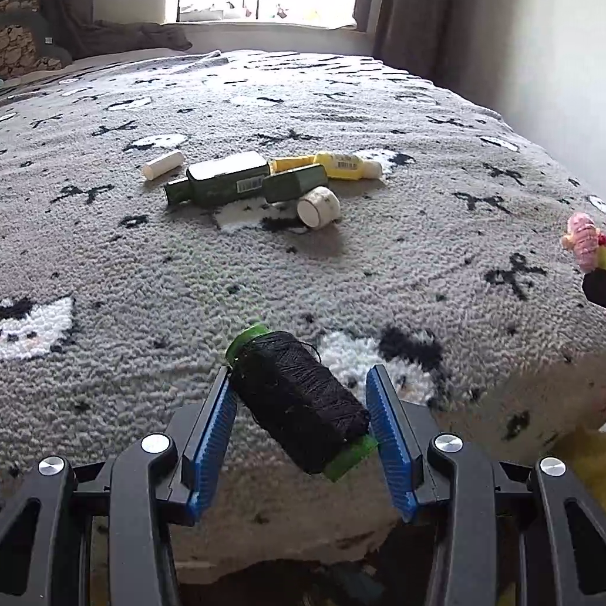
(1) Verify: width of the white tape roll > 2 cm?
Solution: Yes
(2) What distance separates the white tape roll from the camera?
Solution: Approx. 31.4 cm
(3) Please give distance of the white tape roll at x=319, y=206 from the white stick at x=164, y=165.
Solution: Approx. 20.4 cm
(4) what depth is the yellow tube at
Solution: Approx. 39.3 cm
